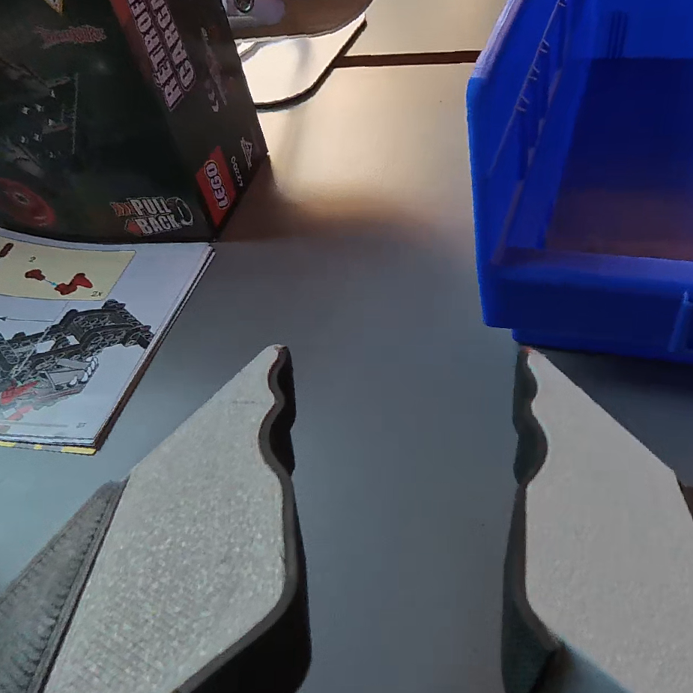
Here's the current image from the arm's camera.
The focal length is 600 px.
> Which is the far one, the point at <471, 377> or the grey table located at <387, 235>?
The farther one is the grey table located at <387, 235>.
> Which is the far one, the point at <576, 361> or the point at <135, 375>?
The farther one is the point at <135, 375>.
> Which is the far one, the point at <482, 338> or the point at <225, 90>?
The farther one is the point at <225, 90>.
> How far is the point at <31, 21> from where the picture was taken?
It's 268 mm away.
> What depth does the camera see the point at <140, 398> at?
Somewhere near 259 mm.
